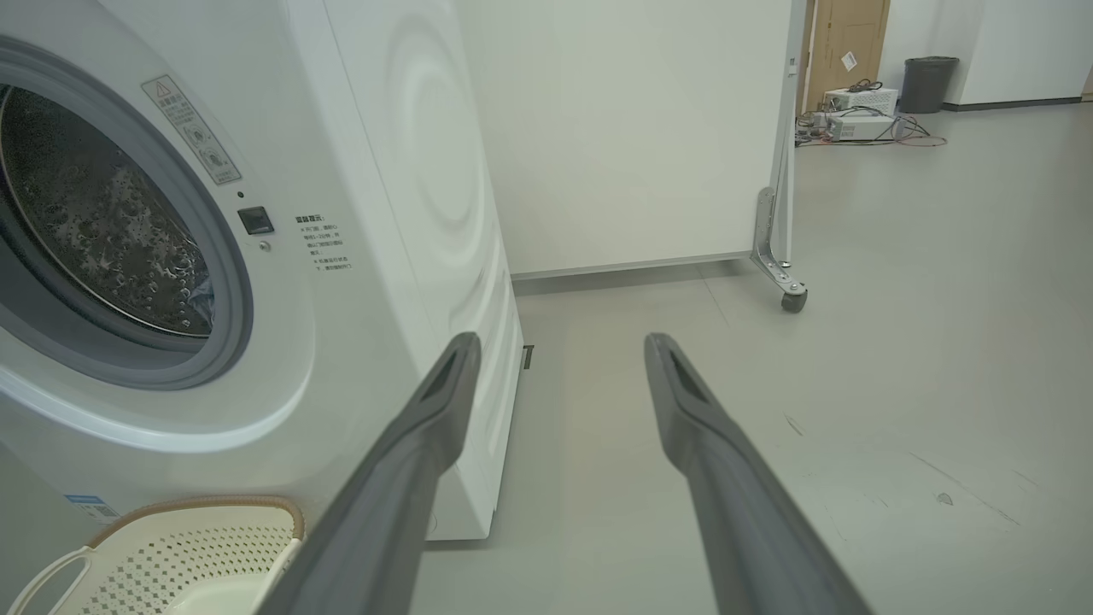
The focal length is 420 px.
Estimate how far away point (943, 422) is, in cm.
62.3
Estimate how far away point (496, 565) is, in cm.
54.5
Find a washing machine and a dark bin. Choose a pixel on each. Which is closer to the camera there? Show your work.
Washing machine: at (252, 250), depth ≈ 34.8 cm
Dark bin: at (927, 71), depth ≈ 245.1 cm
Depths: 34.8 < 245.1
Answer: washing machine
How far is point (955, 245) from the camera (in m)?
1.06
